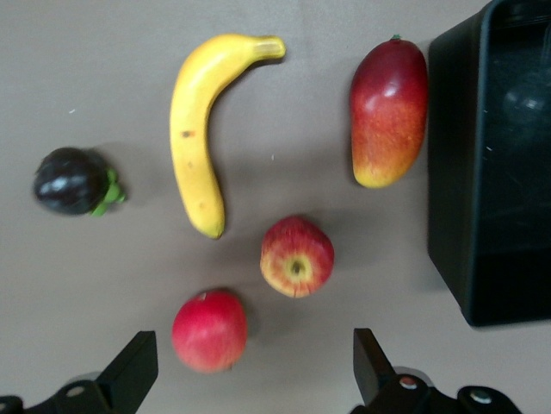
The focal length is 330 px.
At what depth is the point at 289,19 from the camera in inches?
11.23

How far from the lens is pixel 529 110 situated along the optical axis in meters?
0.307

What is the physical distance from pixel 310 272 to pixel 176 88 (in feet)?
0.633

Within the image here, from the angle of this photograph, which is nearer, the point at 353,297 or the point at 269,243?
the point at 269,243

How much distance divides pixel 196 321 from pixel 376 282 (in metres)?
0.195

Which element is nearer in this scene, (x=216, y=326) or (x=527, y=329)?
(x=216, y=326)

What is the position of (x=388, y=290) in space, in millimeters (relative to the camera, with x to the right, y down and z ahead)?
(123, 89, 371)

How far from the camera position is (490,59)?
0.294 m

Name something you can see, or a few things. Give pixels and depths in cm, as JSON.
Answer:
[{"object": "apple", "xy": [297, 257], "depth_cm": 29.5}, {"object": "plain red fruit", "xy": [208, 329], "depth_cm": 32.0}, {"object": "banana", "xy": [196, 129], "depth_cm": 28.3}, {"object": "box", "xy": [495, 172], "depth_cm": 32.7}]

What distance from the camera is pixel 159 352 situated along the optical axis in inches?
15.87

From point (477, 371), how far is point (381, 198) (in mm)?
262

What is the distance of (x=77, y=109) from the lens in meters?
0.311

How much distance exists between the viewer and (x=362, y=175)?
0.956 feet

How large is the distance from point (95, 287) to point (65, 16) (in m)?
0.270

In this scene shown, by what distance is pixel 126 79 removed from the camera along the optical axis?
0.302m

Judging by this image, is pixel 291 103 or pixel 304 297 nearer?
pixel 291 103

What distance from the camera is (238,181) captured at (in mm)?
332

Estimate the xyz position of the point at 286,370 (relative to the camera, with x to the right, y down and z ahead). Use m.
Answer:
(0.010, 0.197, 0.410)
